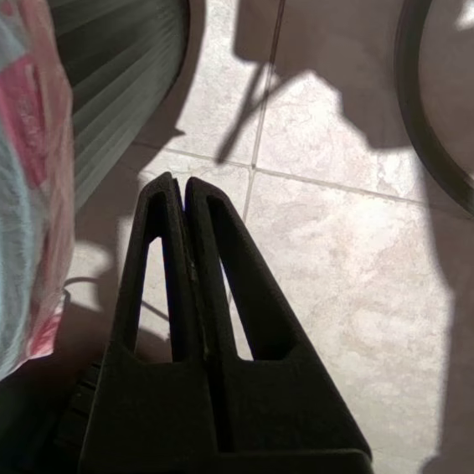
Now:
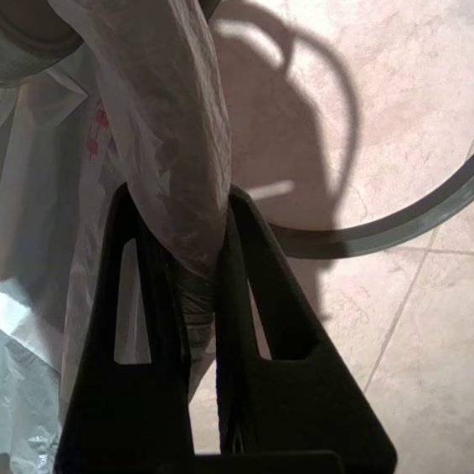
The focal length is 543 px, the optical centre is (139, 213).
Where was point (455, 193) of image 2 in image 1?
out of view
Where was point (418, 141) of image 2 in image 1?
out of view
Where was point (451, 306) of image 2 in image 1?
out of view
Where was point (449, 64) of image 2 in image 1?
out of view
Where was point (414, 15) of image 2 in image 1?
out of view
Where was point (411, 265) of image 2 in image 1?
out of view
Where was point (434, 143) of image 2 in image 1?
out of view
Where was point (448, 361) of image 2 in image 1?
out of view
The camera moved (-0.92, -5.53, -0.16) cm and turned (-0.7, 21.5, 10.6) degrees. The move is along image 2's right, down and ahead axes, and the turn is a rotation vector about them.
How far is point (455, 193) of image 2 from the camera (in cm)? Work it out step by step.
Match in image 1: out of view, so can't triangulate
Depth by eye: about 41.3 cm
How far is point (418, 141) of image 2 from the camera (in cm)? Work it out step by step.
Match in image 1: out of view, so can't triangulate
Depth by eye: about 39.0 cm
